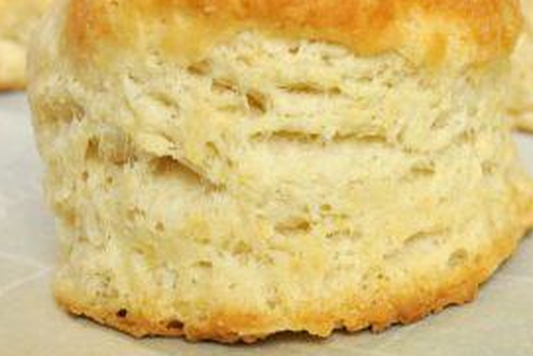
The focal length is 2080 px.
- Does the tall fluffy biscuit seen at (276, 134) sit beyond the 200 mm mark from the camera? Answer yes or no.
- Yes.
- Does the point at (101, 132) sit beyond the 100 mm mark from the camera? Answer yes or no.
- Yes.
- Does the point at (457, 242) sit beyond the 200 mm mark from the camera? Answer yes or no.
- Yes.
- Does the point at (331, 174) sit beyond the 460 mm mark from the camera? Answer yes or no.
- No.
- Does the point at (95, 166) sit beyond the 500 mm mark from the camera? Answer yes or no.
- No.
